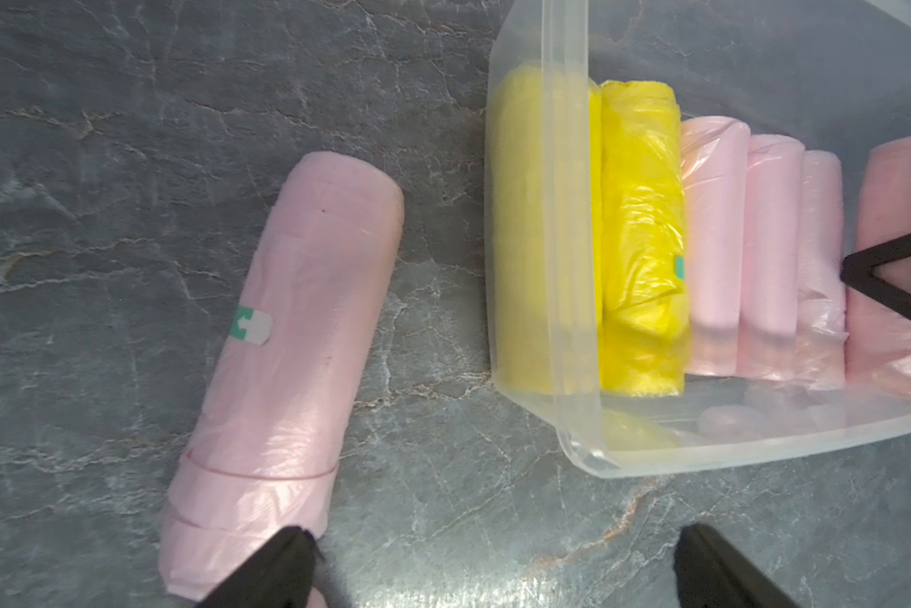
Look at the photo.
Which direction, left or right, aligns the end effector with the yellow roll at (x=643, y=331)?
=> Right
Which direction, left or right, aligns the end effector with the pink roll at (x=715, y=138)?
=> Right
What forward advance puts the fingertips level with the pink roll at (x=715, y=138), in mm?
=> 168mm
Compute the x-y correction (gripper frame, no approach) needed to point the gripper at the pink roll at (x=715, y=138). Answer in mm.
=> Right 118mm, up 62mm
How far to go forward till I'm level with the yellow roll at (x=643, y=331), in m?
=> 0.104m
